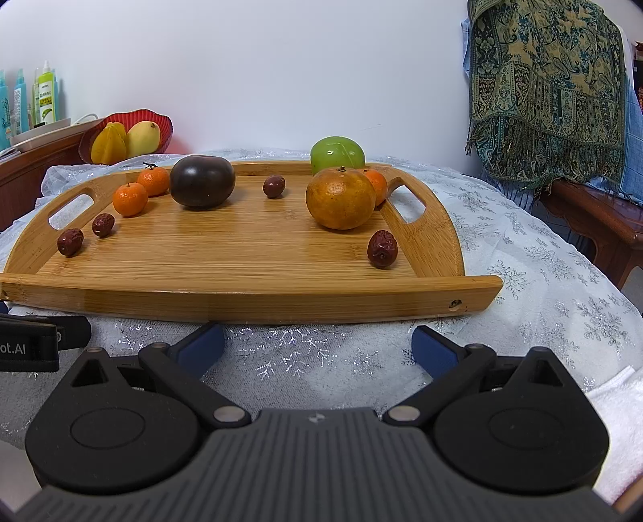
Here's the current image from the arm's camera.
[INFO] the point at 263,74 minus the point at 131,205 depth: 346 mm
[INFO] closer to camera (the point at 387,378 vs the point at 114,245): The point at 387,378
[INFO] dist the point at 306,93 to the point at 387,378: 653 mm
[INFO] estimated 3D distance, the point at 106,323 to the point at 504,127: 696 mm
[INFO] the point at 114,245 → the point at 263,74 length: 563 mm
[INFO] the point at 504,127 distance from lens: 495 mm
[INFO] the point at 306,93 depth: 618 mm
